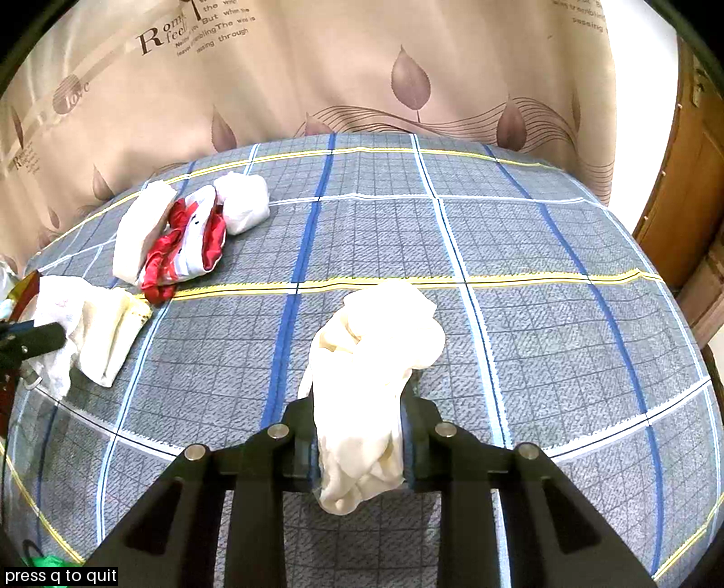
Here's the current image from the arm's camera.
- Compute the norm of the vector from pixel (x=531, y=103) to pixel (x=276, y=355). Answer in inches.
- approx. 18 in
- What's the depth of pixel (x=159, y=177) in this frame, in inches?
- approx. 13 in
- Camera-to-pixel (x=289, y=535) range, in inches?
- approx. 3 in
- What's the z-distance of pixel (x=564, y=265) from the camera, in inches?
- approx. 7 in
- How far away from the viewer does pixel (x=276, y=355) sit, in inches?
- approx. 6 in
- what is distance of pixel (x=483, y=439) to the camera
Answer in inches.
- approx. 4 in
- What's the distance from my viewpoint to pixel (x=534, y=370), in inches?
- approx. 5 in
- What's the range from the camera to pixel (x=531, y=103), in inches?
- approx. 10 in
